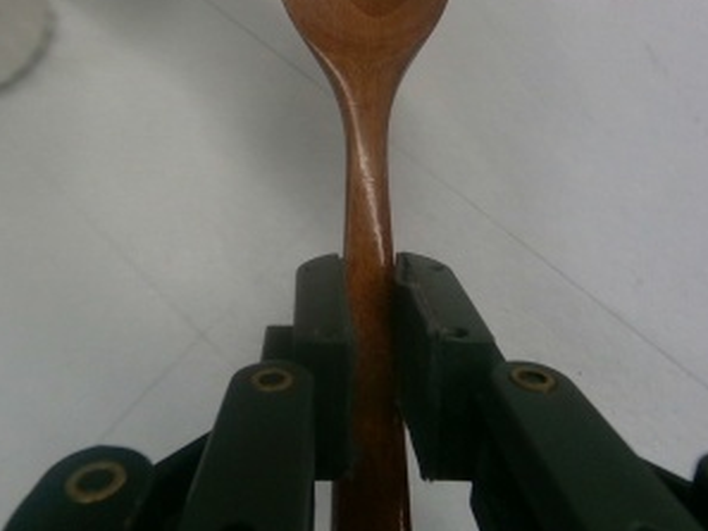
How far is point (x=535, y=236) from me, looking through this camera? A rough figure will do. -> ~17 centimetres
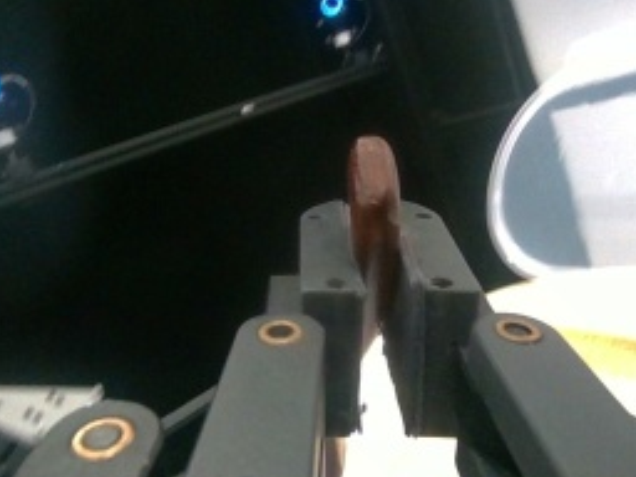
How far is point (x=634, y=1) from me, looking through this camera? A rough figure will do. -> ~142 centimetres
